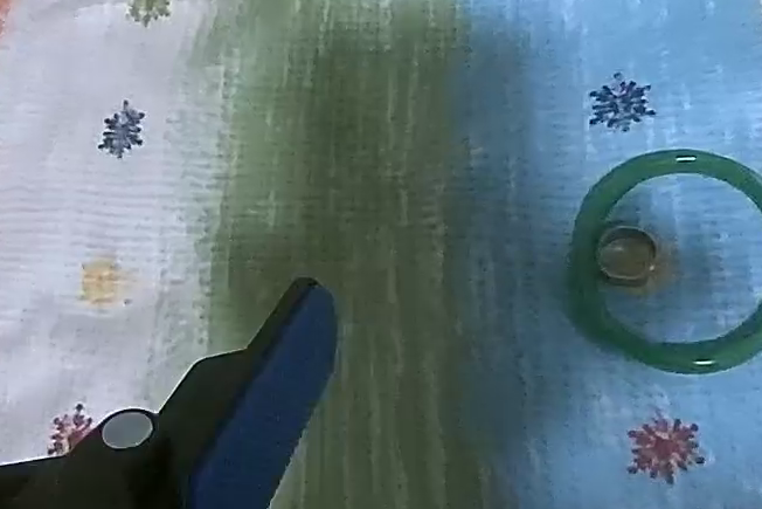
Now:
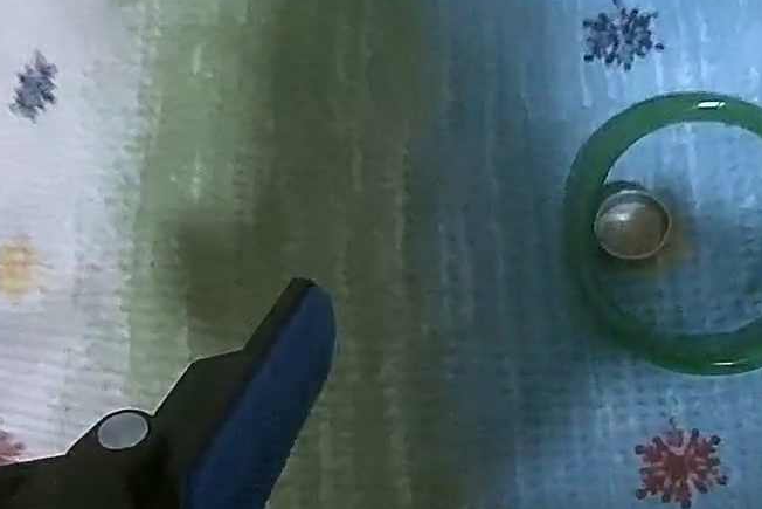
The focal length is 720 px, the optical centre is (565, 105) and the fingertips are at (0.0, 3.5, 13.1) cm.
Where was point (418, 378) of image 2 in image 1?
[453, 368]
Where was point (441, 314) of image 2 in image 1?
[471, 320]
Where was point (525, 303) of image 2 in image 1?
[538, 313]
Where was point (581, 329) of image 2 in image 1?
[583, 335]
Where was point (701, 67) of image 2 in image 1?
[685, 129]
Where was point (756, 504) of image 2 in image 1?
[728, 482]
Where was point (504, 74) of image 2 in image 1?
[524, 134]
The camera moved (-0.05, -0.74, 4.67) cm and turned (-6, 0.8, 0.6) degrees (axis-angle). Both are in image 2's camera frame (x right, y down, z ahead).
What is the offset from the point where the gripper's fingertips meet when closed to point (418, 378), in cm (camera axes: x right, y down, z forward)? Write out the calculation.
Same point in image 1: (453, 368)
Lens distortion: large, but it has little effect on this depth
With the camera's turn undone = (453, 368) rotated by (6, -0.8, -0.6) degrees = (449, 287)
Shift in y = 287 - 378 = -91 px
Pixels from centre = 287 - 105 = 182 px
Depth = (focal length * move down - pixels from centre * move ahead) / shift = (720 * (-0.74) - 182 * 4.67) / (-91) = (-532.8 - 849.94) / (-91) = -1382.74 / (-91) = 15.2 cm
Right of the camera: about -3.3 cm
Down from the camera: about 6.2 cm
Offset = (right, down, depth) - fingertips = (-3.3, 6.2, 15.2) - (0.0, 3.5, 13.1) = (-3.3, 2.7, 2.1) cm
Between the fingers? no
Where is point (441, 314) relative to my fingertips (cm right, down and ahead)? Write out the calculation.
Same point in image 1: (471, 320)
Lens distortion: small
With the camera's turn undone = (471, 320) rotated by (6, -0.8, -0.6) degrees = (465, 241)
Shift in y = 241 - 314 = -73 px
Pixels from centre = 241 - 105 = 136 px
Depth = (focal length * move down - pixels from centre * move ahead) / shift = (720 * (-0.74) - 136 * 4.67) / (-73) = (-532.8 - 635.12) / (-73) = -1167.92 / (-73) = 16.0 cm
Right of the camera: about -2.9 cm
Down from the camera: about 4.8 cm
Offset = (right, down, depth) - fingertips = (-2.9, 4.8, 16.0) - (0.0, 3.5, 13.1) = (-2.9, 1.3, 2.9) cm
Between the fingers? no
